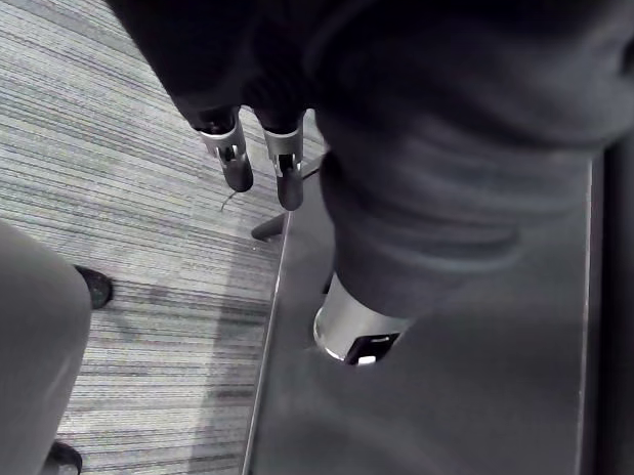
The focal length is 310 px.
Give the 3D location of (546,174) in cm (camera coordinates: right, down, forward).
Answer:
(4.4, -1.2, 5.9)

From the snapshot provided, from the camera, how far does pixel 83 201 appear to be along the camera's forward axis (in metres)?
0.503

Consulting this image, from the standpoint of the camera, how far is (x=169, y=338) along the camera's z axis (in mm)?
554

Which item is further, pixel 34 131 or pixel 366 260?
pixel 34 131

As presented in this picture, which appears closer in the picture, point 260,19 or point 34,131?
point 260,19

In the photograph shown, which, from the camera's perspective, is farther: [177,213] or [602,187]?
[177,213]

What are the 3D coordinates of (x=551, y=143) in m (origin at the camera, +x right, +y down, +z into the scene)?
(0.041, -0.016, 0.053)

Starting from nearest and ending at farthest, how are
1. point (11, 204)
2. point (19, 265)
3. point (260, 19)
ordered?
point (260, 19) < point (19, 265) < point (11, 204)

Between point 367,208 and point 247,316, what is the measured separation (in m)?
0.592

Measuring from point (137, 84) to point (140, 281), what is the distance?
0.333 m

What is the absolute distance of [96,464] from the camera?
19.58 inches

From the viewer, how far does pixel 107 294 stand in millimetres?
501

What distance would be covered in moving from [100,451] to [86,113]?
1.770ft

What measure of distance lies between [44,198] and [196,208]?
0.210 m

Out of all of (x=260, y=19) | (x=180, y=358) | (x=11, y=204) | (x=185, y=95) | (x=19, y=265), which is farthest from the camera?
(x=180, y=358)

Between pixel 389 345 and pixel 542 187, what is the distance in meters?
0.079

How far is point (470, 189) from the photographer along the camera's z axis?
0.068 m

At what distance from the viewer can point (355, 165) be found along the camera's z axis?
69mm

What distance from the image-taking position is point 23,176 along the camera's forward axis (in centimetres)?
46.9

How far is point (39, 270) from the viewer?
0.541 ft

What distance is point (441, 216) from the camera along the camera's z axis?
0.074 meters

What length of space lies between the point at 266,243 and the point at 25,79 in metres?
0.444

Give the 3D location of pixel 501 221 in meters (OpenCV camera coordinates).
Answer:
(0.042, -0.003, 0.070)
